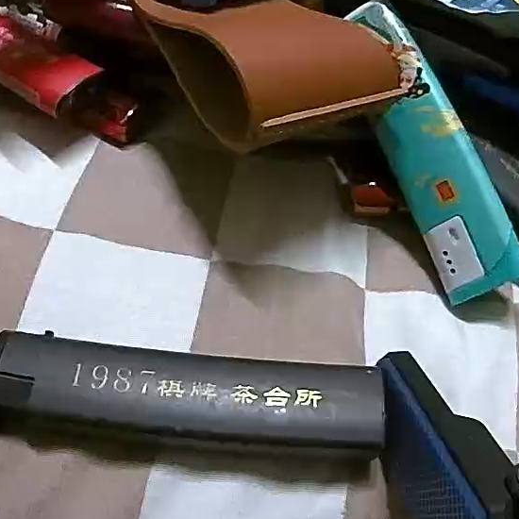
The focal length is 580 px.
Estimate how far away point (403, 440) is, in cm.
9.5
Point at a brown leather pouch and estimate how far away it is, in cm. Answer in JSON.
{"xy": [274, 67], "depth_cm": 11.4}
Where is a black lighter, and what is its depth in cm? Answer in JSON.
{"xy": [184, 393], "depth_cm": 10.5}
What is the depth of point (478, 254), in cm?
11.9
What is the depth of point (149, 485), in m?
0.103
